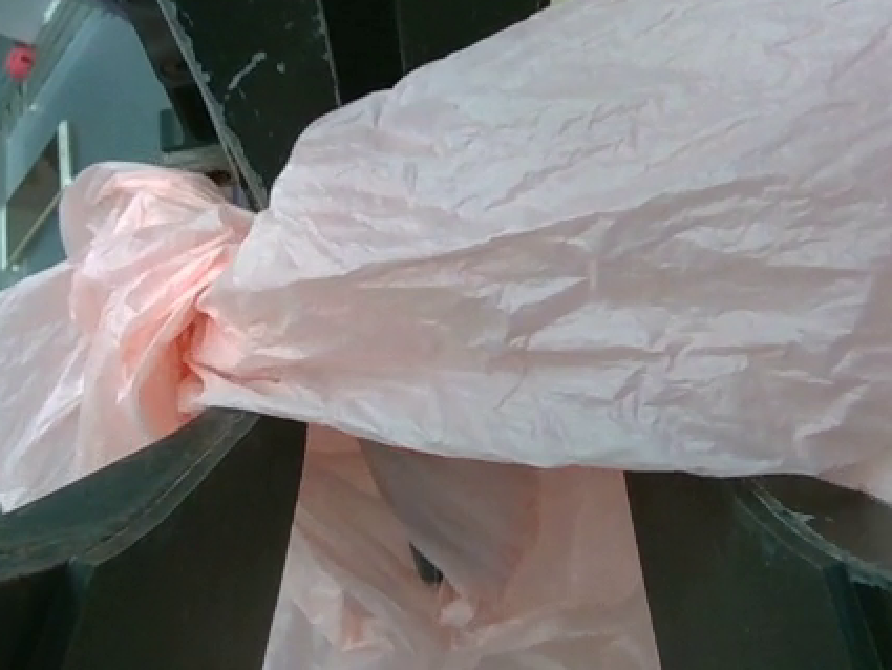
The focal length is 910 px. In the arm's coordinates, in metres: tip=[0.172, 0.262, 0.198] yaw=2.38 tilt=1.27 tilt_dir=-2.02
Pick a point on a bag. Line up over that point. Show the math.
Bag: pixel (861, 211)
Spot straight below the gripper: (456, 394)
Error right in the picture ≈ 0.069 m
Error up in the picture ≈ 0.013 m
Picture right, in the arm's axes = (cos(yaw), sin(yaw)) = (cos(2.38), sin(2.38)) = (-0.724, 0.690)
Picture up, in the arm's axes = (-sin(yaw), cos(yaw)) = (-0.690, -0.724)
Move = error right × picture right + error up × picture up = 0.069 × (-0.724, 0.690) + 0.013 × (-0.690, -0.724) = (-0.059, 0.038) m
Goal = tip + move = (0.172, 0.262) + (-0.059, 0.038) = (0.113, 0.300) m
Length of the move = √((-0.059)² + 0.038²) = 0.070 m
Lined up to begin with (within 0.02 m)? 0.070 ≥ 0.02, so no
